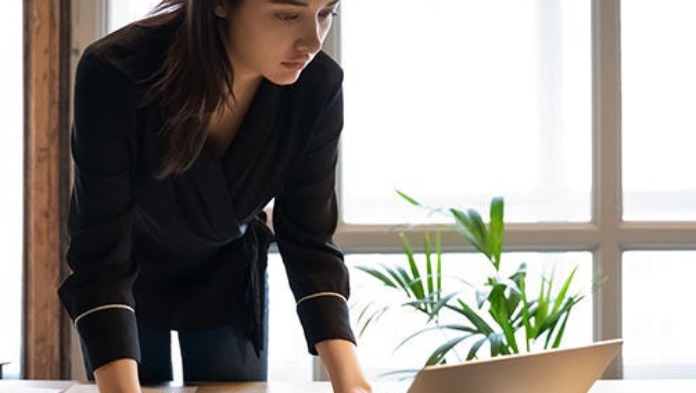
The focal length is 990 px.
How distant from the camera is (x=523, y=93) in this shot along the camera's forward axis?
140 inches

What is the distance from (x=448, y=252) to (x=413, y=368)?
433 mm

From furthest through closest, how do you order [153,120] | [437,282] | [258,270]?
[437,282], [258,270], [153,120]

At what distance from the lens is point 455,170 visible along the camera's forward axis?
3550 mm

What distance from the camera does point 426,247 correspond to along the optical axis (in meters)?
3.22

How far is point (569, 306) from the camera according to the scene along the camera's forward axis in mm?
3009

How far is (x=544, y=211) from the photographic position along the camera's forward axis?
3555 millimetres

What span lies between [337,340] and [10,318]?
240 centimetres

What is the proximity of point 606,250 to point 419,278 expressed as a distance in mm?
781

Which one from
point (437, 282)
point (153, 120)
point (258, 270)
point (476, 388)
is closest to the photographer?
point (476, 388)

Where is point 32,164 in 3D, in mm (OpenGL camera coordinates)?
(-1055, 106, -3264)

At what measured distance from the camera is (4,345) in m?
3.55

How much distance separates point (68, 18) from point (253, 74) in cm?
204

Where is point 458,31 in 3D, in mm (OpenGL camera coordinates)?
(389, 584, -3528)

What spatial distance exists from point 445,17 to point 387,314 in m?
1.07

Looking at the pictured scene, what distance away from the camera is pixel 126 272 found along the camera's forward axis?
1.40 metres

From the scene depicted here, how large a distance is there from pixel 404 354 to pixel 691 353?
3.40 ft

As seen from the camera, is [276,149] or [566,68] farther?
[566,68]

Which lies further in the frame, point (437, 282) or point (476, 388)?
point (437, 282)

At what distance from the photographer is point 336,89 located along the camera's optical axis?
1601 millimetres

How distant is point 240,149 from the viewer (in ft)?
5.20

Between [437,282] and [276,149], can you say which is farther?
[437,282]

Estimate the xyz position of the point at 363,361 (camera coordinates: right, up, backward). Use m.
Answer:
(0.06, -0.59, -3.58)
